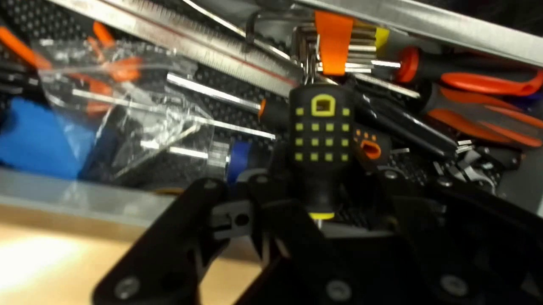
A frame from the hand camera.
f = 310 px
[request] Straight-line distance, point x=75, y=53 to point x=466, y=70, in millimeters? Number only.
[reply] 328
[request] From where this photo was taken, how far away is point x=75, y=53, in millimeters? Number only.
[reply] 266
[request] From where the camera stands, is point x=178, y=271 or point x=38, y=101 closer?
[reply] point x=178, y=271
